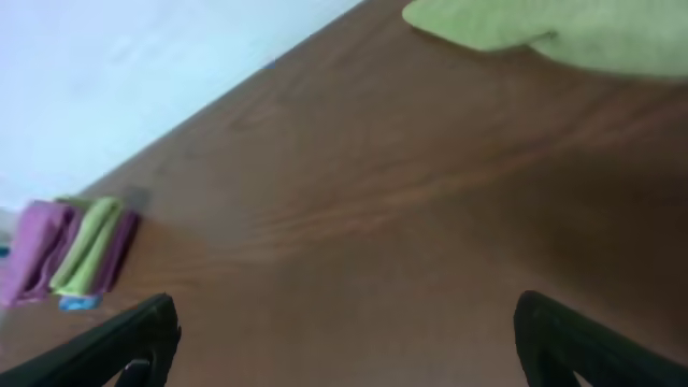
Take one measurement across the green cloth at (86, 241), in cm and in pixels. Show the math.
True span: about 14.1 cm
Endpoints: (81, 294), (91, 201)
Apparent span = sqrt((91 - 81)^2 + (294 - 201)^2) = 94 px
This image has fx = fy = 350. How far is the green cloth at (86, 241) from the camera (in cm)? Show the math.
Depth = focal length * true span / apparent span = 350 * 14.1 / 94 = 52.5 cm
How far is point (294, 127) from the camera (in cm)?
44.9
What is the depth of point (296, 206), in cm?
38.0
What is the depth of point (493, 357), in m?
0.214
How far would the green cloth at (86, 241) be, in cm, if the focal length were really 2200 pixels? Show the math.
Depth = focal length * true span / apparent span = 2200 * 14.1 / 94 = 330.0 cm
